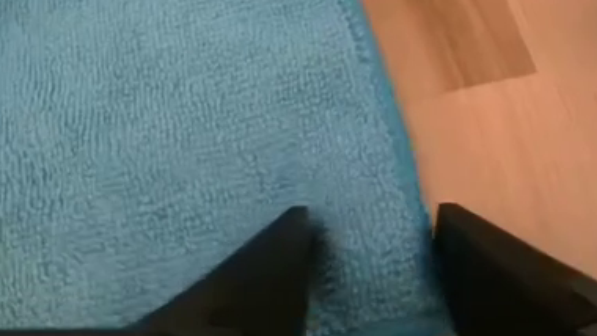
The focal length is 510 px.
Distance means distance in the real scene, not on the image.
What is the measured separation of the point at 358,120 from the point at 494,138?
0.033m

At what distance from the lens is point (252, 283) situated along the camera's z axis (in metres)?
0.071

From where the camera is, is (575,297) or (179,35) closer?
(575,297)

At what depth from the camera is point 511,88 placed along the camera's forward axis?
0.115m

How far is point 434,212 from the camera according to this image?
0.110m

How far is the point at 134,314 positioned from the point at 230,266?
0.035m

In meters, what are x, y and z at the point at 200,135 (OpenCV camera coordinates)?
(-0.021, -0.007, 0.109)

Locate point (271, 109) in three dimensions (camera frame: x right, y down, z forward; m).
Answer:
(-0.006, -0.013, 0.109)

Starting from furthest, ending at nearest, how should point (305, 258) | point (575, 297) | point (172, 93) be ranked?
point (172, 93) > point (305, 258) > point (575, 297)

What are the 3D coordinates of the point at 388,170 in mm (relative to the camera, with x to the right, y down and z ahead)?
(18, 0, 101)

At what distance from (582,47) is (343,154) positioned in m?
0.065

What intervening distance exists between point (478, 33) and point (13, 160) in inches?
4.34

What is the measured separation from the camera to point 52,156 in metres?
0.112

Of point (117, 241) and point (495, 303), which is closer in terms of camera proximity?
point (495, 303)

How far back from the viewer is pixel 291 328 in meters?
0.082

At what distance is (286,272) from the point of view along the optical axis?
78 mm

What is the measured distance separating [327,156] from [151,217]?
0.124ft

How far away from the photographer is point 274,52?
0.112 m

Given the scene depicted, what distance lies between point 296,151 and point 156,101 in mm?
33

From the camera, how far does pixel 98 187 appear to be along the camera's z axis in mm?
109

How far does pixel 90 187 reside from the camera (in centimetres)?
10.9

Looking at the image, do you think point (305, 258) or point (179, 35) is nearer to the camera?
point (305, 258)

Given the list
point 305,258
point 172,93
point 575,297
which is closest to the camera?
point 575,297
